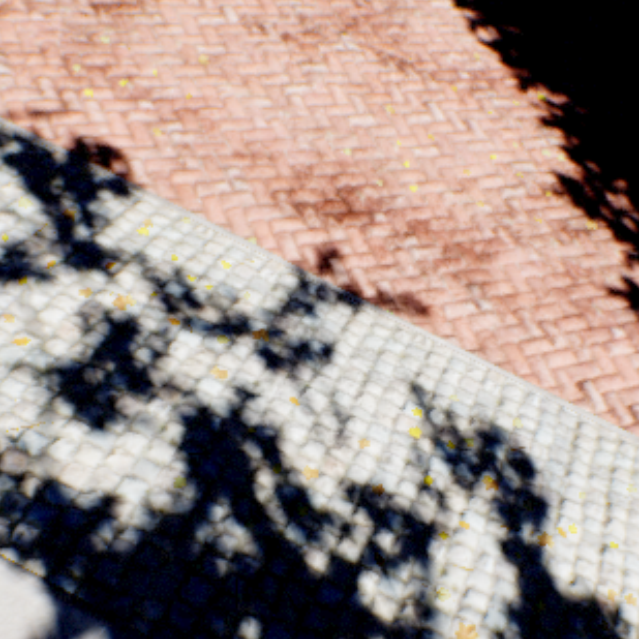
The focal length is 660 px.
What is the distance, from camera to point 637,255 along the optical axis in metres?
6.80

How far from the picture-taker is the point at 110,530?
3978mm

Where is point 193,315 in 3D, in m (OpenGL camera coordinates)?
(-0.97, 0.00, -5.26)

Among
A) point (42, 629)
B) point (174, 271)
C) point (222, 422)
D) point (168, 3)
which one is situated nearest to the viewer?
point (42, 629)

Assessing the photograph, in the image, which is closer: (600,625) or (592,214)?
(600,625)

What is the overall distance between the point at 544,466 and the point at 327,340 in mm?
2002

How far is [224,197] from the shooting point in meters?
6.29

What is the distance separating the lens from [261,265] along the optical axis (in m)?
5.83

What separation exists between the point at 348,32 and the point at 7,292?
5.12m

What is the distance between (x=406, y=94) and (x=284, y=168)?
1944 millimetres

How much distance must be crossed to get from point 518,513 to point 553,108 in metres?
5.28

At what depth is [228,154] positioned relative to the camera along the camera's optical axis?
6.62 m

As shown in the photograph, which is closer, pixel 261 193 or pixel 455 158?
pixel 261 193

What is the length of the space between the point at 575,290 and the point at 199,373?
3730 millimetres

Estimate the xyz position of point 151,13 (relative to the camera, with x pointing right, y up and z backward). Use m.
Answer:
(-1.75, 3.19, -7.65)

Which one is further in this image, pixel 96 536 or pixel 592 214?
pixel 592 214

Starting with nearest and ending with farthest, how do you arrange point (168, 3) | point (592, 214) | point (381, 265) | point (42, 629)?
point (42, 629), point (381, 265), point (592, 214), point (168, 3)

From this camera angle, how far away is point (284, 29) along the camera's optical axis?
792 cm

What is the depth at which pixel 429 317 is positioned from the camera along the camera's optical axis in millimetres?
5862

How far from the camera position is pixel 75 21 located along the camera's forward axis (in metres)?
7.35

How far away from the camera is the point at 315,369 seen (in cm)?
517

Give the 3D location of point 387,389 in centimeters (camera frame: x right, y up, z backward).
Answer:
(55, -58, -519)

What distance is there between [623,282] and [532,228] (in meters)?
1.05
